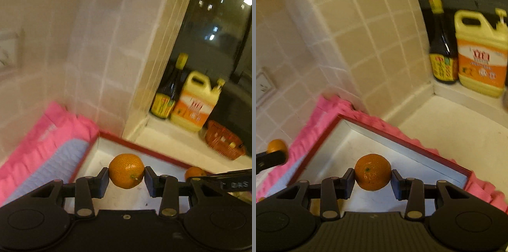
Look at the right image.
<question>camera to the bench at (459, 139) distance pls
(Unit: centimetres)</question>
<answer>32.4</answer>
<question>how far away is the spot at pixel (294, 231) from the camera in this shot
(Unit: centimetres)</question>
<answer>3.6</answer>
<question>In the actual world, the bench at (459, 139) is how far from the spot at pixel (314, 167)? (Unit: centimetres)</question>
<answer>36.8</answer>
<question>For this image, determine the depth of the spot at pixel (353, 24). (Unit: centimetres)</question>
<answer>22.5</answer>
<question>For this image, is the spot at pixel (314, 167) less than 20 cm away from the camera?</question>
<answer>No.</answer>
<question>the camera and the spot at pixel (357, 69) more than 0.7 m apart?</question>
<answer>No.</answer>
